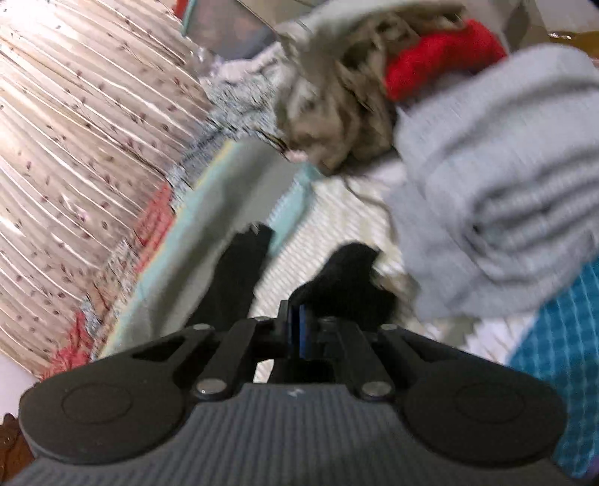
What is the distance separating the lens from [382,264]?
10.33 inches

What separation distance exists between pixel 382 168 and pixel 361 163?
0.130 ft

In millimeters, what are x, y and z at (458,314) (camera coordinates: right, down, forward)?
(125, 57, 182)

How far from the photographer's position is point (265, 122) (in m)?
0.60

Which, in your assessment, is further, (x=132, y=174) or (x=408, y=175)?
(x=132, y=174)

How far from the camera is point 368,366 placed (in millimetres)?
63

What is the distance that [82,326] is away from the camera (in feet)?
2.98

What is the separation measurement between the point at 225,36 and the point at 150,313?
101.0cm

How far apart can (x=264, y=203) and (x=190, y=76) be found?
1.01m

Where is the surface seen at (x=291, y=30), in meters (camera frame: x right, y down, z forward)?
(-0.004, -0.215, 0.227)

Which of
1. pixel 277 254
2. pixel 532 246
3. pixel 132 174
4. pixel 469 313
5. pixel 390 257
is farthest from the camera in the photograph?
pixel 132 174

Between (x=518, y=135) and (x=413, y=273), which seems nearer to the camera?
(x=518, y=135)

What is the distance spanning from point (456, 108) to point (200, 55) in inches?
50.52

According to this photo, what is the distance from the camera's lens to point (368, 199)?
31.8 cm

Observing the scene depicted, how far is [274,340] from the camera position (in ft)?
0.30

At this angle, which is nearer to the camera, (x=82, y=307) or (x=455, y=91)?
(x=455, y=91)

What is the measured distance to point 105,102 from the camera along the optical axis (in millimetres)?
955

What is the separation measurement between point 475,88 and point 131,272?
1.03 m

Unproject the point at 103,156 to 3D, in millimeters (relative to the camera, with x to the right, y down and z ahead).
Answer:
(-893, -389, 1032)

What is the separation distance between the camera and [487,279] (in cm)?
15.4

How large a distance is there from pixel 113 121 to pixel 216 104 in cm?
54.7

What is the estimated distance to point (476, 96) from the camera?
7.24 inches

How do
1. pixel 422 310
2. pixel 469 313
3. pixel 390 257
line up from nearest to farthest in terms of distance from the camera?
pixel 469 313
pixel 422 310
pixel 390 257
